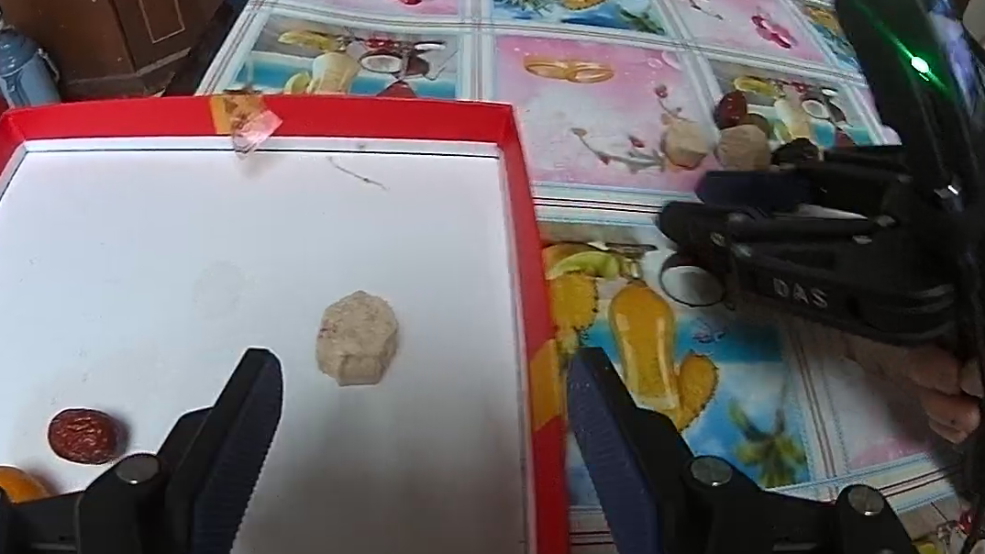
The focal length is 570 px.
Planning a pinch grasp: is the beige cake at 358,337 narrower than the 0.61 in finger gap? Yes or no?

no

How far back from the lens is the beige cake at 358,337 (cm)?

17.3 cm

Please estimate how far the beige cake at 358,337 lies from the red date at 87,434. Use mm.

96 mm

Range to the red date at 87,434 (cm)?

14.8 cm

